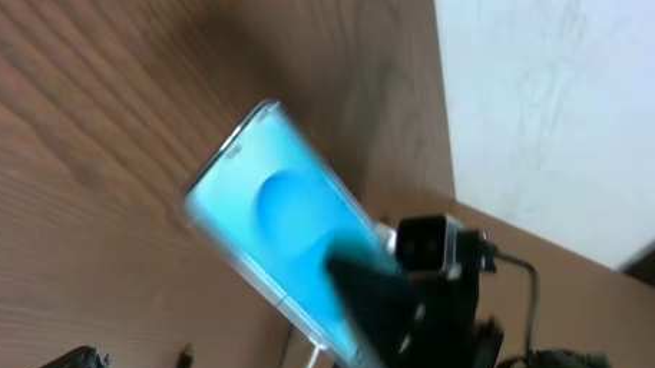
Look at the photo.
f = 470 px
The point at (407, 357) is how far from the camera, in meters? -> 0.233 m.
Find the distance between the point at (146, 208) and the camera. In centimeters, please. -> 29.8 cm.
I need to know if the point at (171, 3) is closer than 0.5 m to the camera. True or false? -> True.
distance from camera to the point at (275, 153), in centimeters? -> 21.7 cm.
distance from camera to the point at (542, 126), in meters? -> 0.653 m.
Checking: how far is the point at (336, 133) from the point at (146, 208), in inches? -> 8.8 in.
